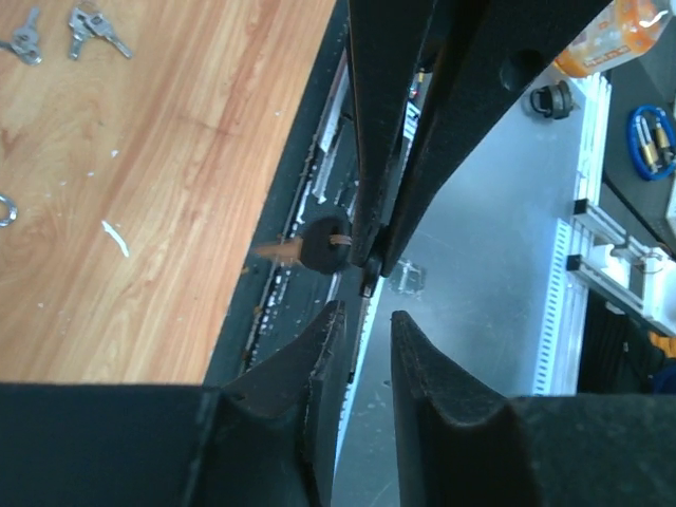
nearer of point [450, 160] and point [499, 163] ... point [450, 160]
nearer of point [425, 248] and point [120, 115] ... point [120, 115]
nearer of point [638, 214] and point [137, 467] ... point [137, 467]
